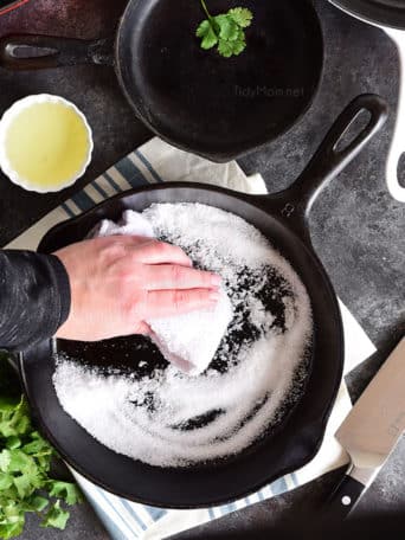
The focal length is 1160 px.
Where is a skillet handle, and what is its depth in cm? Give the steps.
Location: (327, 162)
Endpoints: (281, 218), (380, 97)
Span in pixels = √((380 - 281)² + (218 - 97)²) = 156 px
Real span ≈ 12.7 cm
Depth = focal length × real span / span in pixels = 1160 × 12.7 / 156 = 94.4 cm
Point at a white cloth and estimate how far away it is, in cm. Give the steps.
Location: (178, 329)
Endpoints: (121, 218), (210, 362)
Span in pixels = √((210 - 121)² + (362 - 218)²) = 169 px
Real span ≈ 13.8 cm
Depth = focal length × real span / span in pixels = 1160 × 13.8 / 169 = 94.7 cm
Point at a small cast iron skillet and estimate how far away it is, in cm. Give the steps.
Location: (325, 340)
Endpoints: (122, 493), (371, 95)
Span in pixels = √((371 - 122)² + (493 - 95)²) = 469 px
Real span ≈ 39.2 cm
Depth = focal length × real span / span in pixels = 1160 × 39.2 / 469 = 97.0 cm
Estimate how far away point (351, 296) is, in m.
1.031
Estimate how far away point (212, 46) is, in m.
1.004
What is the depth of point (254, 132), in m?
1.008
